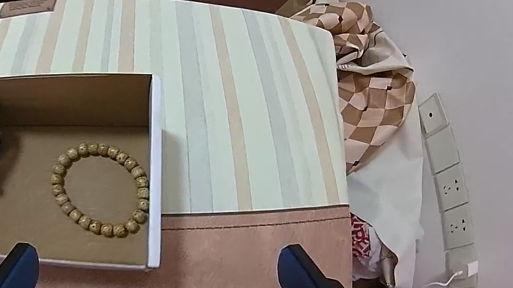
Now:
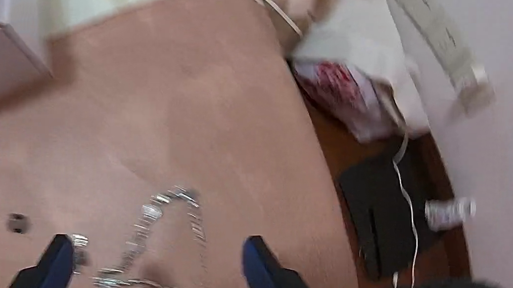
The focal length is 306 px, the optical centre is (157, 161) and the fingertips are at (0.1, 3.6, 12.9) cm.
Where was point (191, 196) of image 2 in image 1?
out of view
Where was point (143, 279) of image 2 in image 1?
out of view
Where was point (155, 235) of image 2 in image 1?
out of view
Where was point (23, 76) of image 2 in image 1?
[128, 265]
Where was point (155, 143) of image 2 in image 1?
out of view
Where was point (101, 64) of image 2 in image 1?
[209, 275]
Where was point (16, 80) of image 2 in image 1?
[118, 265]
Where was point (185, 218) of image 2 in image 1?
out of view
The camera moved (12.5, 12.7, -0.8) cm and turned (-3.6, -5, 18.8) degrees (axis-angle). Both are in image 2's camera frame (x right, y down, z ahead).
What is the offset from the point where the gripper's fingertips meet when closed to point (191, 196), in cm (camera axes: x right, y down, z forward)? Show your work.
Same point in image 1: out of view, so can't triangulate
Depth by eye ≈ 18.3 cm
Right of the camera = (x − centre x) × depth ÷ focal length = (191 − 157) × 18.3 ÷ 306 = 2.0 cm
Down from the camera = (y − centre y) × depth ÷ focal length = (196 − 161) × 18.3 ÷ 306 = 2.1 cm
Offset = (right, down, depth) − fingertips = (2.0, 2.1, 18.3) − (0.1, 3.6, 12.9) = (1.9, -1.5, 5.4) cm
Between the fingers? no
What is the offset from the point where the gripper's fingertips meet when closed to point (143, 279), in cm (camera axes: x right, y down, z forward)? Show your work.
Same point in image 1: out of view, so can't triangulate
Depth by eye ≈ 17.3 cm
Right of the camera ≈ -0.8 cm
Down from the camera ≈ 7.0 cm
Offset = (right, down, depth) − fingertips = (-0.8, 7.0, 17.3) − (0.1, 3.6, 12.9) = (-0.9, 3.4, 4.4) cm
Between the fingers? no
